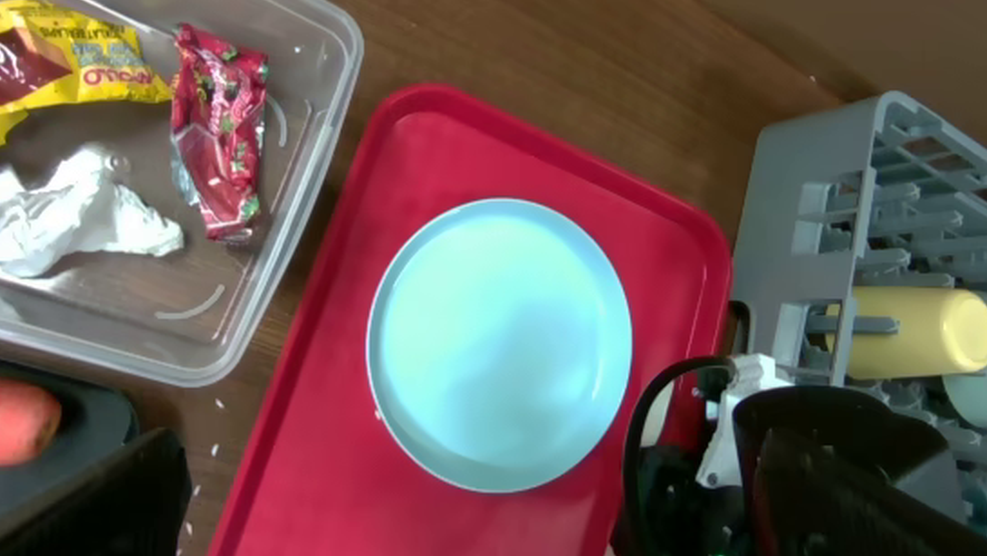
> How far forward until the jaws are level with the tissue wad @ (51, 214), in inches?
About 7.9 in, forward only.
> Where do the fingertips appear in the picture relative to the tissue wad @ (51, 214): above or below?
In the picture, the fingertips are below the tissue wad @ (51, 214).
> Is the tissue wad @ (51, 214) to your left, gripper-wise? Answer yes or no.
Yes
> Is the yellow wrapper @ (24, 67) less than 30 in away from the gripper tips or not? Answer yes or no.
Yes
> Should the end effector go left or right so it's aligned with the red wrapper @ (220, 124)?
The answer is left.
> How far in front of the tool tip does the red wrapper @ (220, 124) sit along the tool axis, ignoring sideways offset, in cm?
It's 25.4 cm.
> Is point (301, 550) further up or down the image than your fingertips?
In the image, point (301, 550) appears further down.
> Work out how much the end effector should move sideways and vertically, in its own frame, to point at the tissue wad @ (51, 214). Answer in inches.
The gripper should go 8.5 in left and 1.6 in down.
